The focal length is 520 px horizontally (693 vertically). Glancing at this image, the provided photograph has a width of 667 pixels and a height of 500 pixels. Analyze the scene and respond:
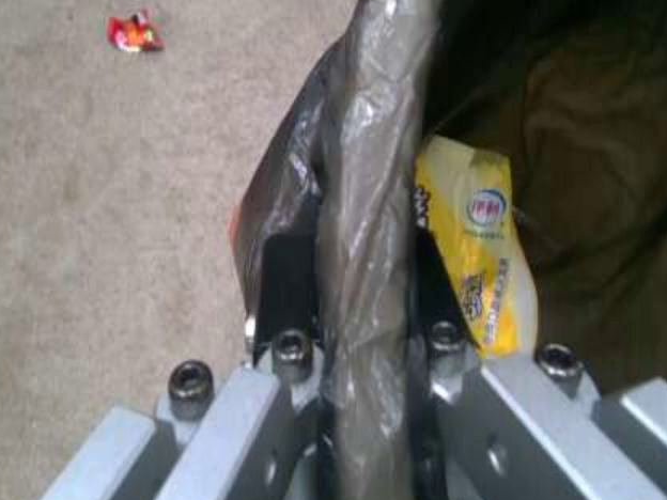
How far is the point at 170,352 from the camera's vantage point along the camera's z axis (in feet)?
1.589

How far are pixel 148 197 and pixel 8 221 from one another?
0.141 m

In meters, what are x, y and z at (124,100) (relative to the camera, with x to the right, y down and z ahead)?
(-0.257, -0.137, 0.622)

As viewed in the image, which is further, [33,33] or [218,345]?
[33,33]

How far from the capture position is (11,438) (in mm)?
423

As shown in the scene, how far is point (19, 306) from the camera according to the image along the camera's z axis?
1.563ft

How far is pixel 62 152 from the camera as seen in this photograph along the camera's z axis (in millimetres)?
569

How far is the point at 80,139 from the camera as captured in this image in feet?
1.910

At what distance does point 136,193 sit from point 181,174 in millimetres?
52

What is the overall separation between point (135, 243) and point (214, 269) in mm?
86

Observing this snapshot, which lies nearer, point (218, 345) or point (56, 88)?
point (218, 345)

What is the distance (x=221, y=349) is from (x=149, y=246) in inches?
4.73

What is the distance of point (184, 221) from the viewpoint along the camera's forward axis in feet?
1.823

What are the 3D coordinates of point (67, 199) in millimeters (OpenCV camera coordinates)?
(-284, -40, 541)

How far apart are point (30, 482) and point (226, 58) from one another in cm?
44.2

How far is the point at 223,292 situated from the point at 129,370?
105 mm

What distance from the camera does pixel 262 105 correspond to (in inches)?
25.45

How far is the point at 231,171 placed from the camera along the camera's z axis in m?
0.592

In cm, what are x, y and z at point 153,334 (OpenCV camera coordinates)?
(-16.9, 6.0, 48.9)

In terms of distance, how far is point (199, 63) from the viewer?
0.674 m
